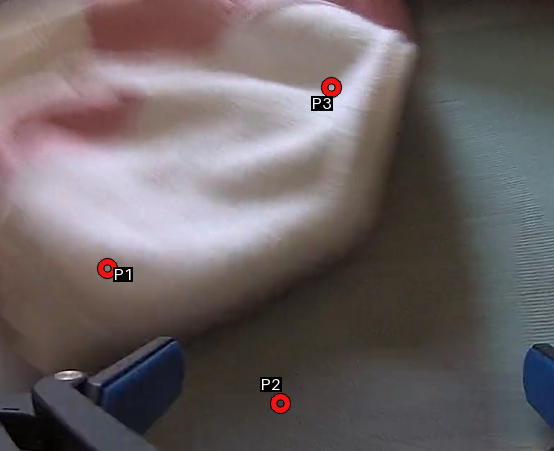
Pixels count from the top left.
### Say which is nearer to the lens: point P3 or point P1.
point P1

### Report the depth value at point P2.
183 millimeters

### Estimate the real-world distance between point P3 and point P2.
151 millimeters

